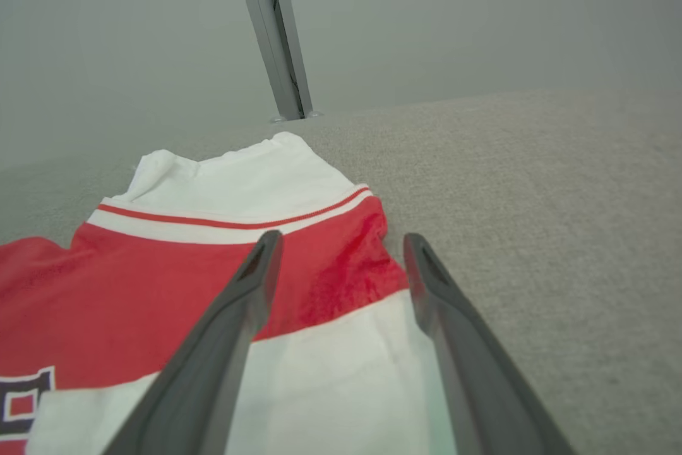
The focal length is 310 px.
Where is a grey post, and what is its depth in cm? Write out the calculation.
Location: (278, 57)
Edge pixels: (264, 62), (301, 52)
Size in the image = √((301 - 264)² + (62 - 52)²) = 38 px
Actual size ≈ 6.5 cm
Distance = focal length × actual size / size in the image = 310 × 6.5 / 38 = 53.0 cm
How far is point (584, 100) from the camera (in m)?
0.237
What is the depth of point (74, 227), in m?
0.194
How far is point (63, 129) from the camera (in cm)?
57.6
